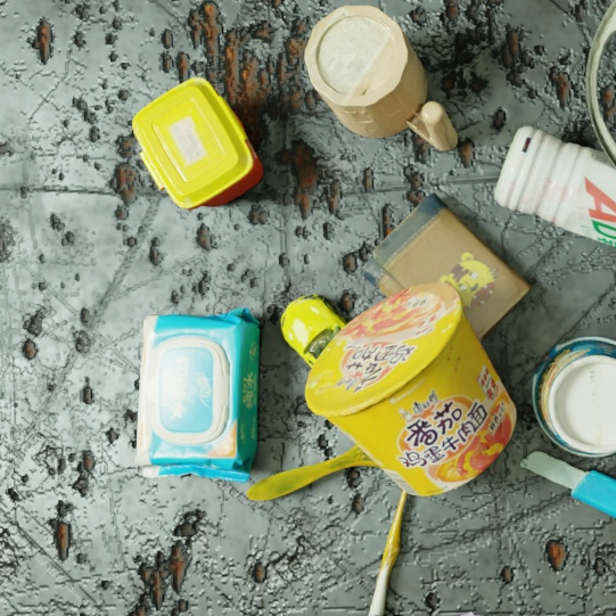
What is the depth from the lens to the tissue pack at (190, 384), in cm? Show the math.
Edge pixels: (198, 315), (198, 475)
Actual size across the line of sight ≈ 12.9 cm
Size in pixels = 475 - 315 = 160 px
Focal length ≈ 1040 px
Distance from the camera = focal length · actual size / size in pixels = 1040 · 12.9 / 160 = 83.8 cm
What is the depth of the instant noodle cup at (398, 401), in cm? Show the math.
Edge pixels: (364, 312), (452, 489)
Actual size across the line of sight ≈ 14.9 cm
Size in pixels = √((452 - 364)² + (489 - 312)²) = 198 px
Distance from the camera = focal length · actual size / size in pixels = 1040 · 14.9 / 198 = 78.3 cm
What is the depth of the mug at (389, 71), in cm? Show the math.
Edge pixels: (349, 5), (440, 151)
Actual size across the line of sight ≈ 13.6 cm
Size in pixels = √((440 - 349)² + (151 - 5)²) = 172 px
Distance from the camera = focal length · actual size / size in pixels = 1040 · 13.6 / 172 = 82.2 cm
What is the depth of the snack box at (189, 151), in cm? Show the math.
Edge pixels: (163, 93), (228, 202)
Actual size across the line of sight ≈ 10.3 cm
Size in pixels = √((228 - 163)² + (202 - 93)²) = 127 px
Distance from the camera = focal length · actual size / size in pixels = 1040 · 10.3 / 127 = 84.3 cm
